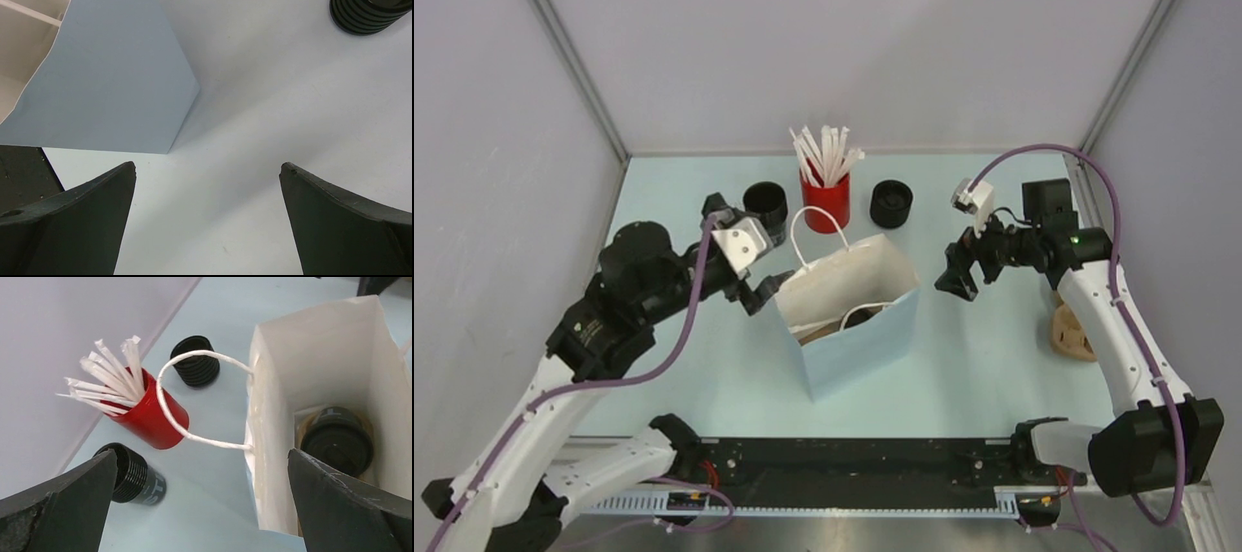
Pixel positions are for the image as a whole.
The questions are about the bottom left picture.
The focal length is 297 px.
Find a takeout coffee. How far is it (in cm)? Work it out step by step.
Location: (336, 442)
Opposite edges: (312, 422), (372, 456)
Size in the image = √((372 − 312)² + (456 − 422)²) = 69 px
Actual size ≈ 8.4 cm
Distance from the camera = focal length × actual size / size in the image = 297 × 8.4 / 69 = 36.2 cm
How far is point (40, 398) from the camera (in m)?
0.632
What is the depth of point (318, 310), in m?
0.294
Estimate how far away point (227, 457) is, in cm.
55.1
